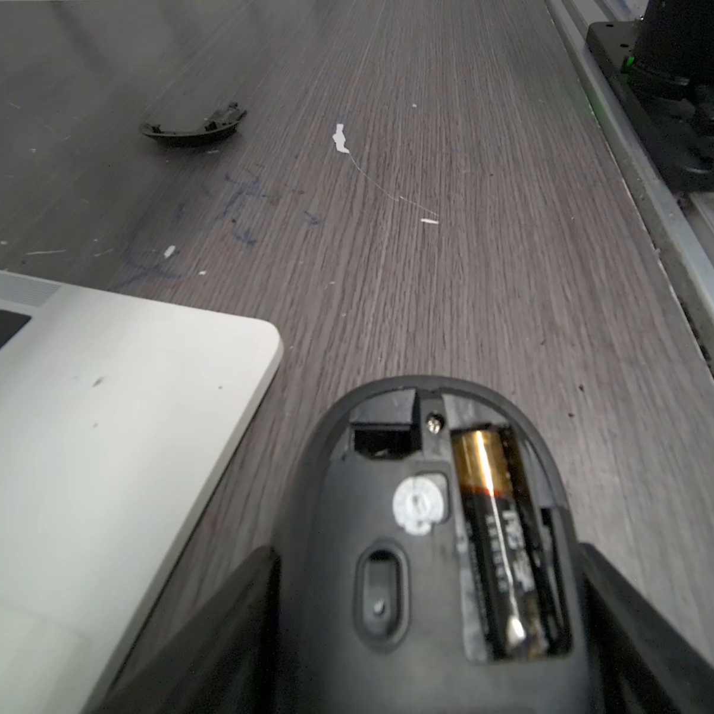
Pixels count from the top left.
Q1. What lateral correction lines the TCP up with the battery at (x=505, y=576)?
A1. Right by 1.7 cm

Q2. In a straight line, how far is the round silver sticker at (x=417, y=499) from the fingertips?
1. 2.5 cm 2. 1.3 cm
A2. 1. 2.5 cm

